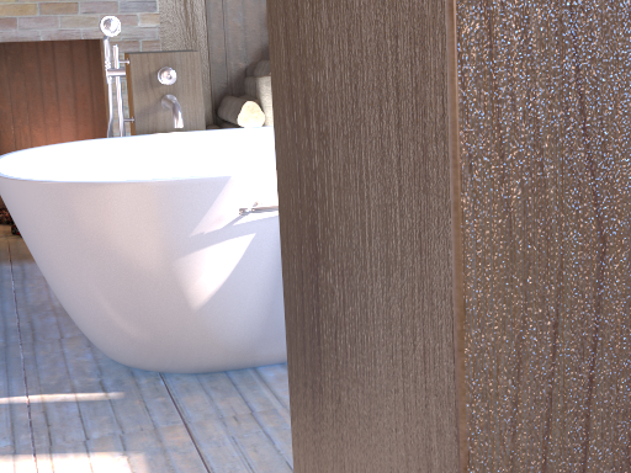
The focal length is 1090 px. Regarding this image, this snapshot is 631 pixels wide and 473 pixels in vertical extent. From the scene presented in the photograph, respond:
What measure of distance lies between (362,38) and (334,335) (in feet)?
0.49

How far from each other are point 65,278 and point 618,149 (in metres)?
3.09

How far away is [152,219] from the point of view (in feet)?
10.3

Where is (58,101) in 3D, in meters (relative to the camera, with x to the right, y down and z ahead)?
(-1.53, -0.81, 6.77)

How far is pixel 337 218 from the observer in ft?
1.59

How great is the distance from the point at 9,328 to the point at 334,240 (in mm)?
3796

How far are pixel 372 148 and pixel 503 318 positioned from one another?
0.32ft

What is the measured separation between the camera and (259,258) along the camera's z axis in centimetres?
325

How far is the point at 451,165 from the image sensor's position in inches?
13.7

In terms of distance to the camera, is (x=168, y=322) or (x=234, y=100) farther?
(x=234, y=100)

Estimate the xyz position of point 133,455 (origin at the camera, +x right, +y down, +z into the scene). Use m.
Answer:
(-0.46, 0.56, 2.87)

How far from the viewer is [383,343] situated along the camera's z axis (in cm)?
44

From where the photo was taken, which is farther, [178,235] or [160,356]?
[160,356]

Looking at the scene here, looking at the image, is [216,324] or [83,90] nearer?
[216,324]

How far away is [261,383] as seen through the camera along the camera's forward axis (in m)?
3.34

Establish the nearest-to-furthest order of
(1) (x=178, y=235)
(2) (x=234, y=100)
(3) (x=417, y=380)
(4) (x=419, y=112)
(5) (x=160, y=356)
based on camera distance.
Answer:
(4) (x=419, y=112), (3) (x=417, y=380), (1) (x=178, y=235), (5) (x=160, y=356), (2) (x=234, y=100)

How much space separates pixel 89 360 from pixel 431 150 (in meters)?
3.43

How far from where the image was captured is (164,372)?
347cm

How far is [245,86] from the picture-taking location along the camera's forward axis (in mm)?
5807

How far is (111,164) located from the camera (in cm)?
412

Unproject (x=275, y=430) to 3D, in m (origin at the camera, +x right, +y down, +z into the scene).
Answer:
(-0.10, 0.52, 2.97)

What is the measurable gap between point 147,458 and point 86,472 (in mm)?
149

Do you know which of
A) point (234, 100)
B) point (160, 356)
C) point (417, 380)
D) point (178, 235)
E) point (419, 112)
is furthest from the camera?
point (234, 100)
